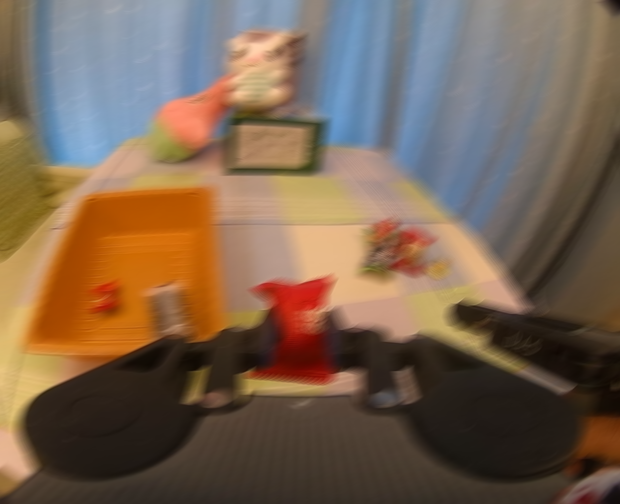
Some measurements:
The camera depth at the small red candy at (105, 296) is 29 cm.
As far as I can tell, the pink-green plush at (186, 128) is 56 cm from the camera.
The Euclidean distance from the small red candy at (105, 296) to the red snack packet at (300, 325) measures 28 cm.
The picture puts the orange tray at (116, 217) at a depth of 38 cm.
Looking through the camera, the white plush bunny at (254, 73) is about 51 cm away.
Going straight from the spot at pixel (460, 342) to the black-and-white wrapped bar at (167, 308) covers 37 cm.
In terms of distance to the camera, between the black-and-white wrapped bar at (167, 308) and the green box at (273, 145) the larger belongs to the green box.
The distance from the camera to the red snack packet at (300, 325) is 14 cm.
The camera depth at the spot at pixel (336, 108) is 89 cm.
